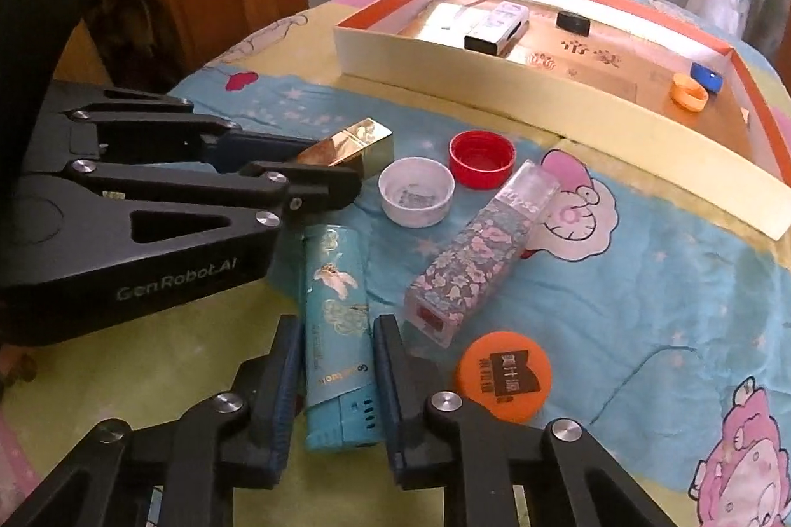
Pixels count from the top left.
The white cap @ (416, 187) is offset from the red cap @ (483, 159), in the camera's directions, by 3.4cm to the left, 1.5cm down and 1.1cm back.
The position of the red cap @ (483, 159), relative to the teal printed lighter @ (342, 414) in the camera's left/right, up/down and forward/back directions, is 6.4cm to the right, 7.9cm up and 7.3cm forward.
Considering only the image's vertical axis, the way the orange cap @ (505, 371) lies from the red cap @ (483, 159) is down.
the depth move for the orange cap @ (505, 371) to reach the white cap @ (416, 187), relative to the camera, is farther
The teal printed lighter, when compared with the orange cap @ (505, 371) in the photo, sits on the left.
